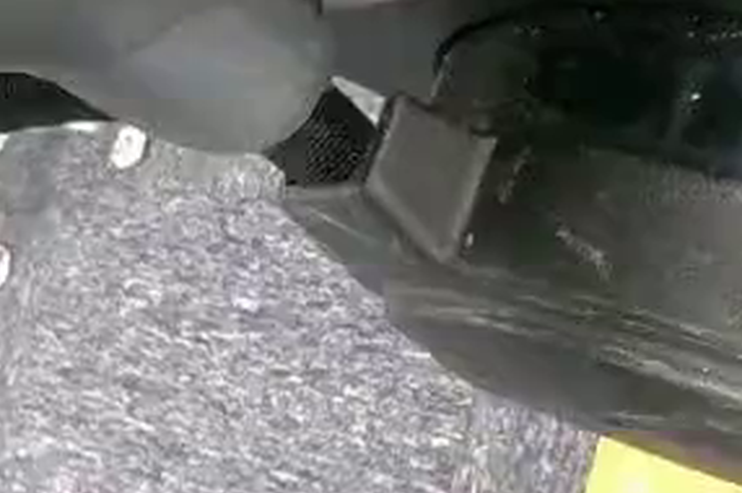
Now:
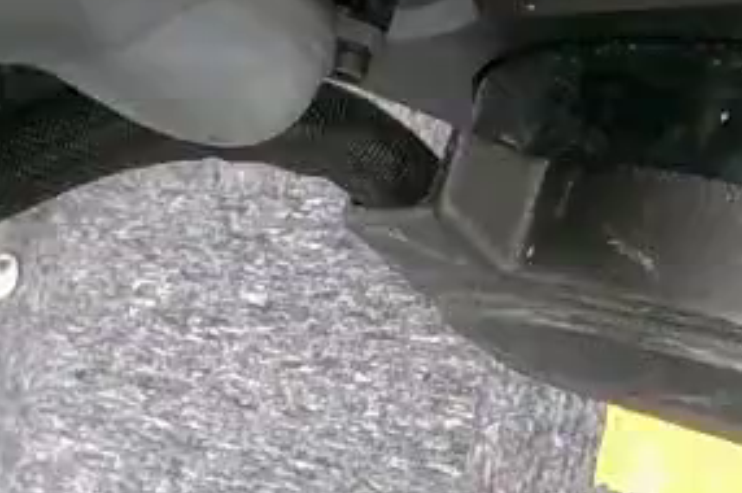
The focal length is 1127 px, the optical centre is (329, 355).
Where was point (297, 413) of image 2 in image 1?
[282, 424]
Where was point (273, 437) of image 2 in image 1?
[257, 446]
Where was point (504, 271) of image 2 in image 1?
[439, 261]
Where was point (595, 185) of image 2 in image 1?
[546, 168]
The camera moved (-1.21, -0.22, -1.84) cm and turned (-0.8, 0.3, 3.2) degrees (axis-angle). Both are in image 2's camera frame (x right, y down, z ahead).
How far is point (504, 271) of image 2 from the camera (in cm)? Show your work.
Match in image 1: (439, 261)
Lens distortion: small
Corrected for the turn = (439, 261) rotated by (0.8, -0.3, -3.2) degrees = (427, 239)
Disparity in x = 427 - 504 = -77 px
Pixels from centre = 427 - 329 = 98 px
Depth = (focal length * move right - pixels from centre * move ahead) / disparity = (1127 * (-1.21) - 98 * (-1.84)) / (-77) = (-1363.67 - (-180.32)) / (-77) = -1183.35 / (-77) = 15.4 cm
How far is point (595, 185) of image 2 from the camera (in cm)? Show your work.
Match in image 1: (546, 168)
Lens distortion: small
Corrected for the turn = (546, 168) rotated by (0.8, -0.3, -3.2) degrees = (529, 140)
Disparity in x = 529 - 595 = -66 px
Pixels from centre = 529 - 329 = 200 px
Depth = (focal length * move right - pixels from centre * move ahead) / disparity = (1127 * (-1.21) - 200 * (-1.84)) / (-66) = (-1363.67 - (-368)) / (-66) = -995.67 / (-66) = 15.1 cm
